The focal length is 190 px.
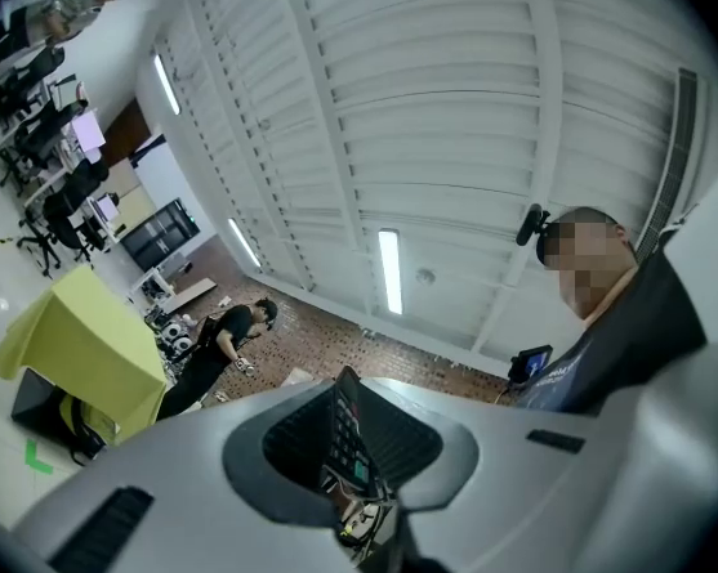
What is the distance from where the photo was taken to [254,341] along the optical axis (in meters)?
3.240

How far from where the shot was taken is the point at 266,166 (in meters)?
2.305

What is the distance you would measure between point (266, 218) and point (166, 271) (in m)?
6.527

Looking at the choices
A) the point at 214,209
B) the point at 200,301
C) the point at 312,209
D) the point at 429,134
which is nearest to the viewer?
the point at 429,134

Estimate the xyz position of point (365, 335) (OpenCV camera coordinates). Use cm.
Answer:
(10.6, 77.3, 302.0)

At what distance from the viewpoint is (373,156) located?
1.623 m

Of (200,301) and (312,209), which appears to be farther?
(200,301)

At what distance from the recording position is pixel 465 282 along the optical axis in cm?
208.4

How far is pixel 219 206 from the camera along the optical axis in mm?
3483

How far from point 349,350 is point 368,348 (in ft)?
0.905

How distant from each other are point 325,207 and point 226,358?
202.3 cm

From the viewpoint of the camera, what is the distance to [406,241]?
213.2 centimetres

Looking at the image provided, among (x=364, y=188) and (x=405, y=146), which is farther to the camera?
(x=364, y=188)

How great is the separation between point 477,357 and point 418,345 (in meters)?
0.852

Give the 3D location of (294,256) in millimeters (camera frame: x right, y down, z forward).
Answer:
(-1184, -548, 3434)

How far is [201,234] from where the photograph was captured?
23.684 feet

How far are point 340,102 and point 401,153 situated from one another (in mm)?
738

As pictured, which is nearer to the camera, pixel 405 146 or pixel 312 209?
pixel 405 146

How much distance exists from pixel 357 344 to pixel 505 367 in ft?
7.054

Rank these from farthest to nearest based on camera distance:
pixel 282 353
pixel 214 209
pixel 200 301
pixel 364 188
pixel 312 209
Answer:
1. pixel 200 301
2. pixel 214 209
3. pixel 282 353
4. pixel 312 209
5. pixel 364 188

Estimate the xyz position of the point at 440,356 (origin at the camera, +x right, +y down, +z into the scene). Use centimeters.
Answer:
(113.7, 97.0, 256.0)

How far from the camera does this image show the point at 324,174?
2.010 metres

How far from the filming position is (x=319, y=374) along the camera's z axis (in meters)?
2.665
